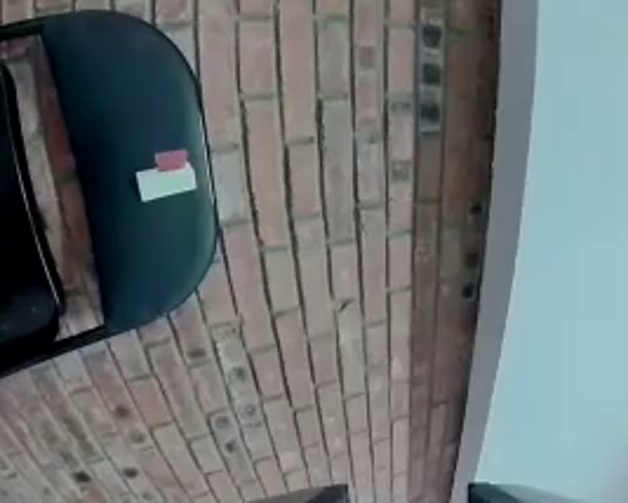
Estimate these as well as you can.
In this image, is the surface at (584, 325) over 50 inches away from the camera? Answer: No
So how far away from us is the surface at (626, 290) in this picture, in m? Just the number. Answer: 0.66
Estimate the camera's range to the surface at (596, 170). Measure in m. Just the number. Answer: 0.53
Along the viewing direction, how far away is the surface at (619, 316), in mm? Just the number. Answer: 688
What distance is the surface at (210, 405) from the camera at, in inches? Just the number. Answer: 26
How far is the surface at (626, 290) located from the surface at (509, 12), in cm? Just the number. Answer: 70
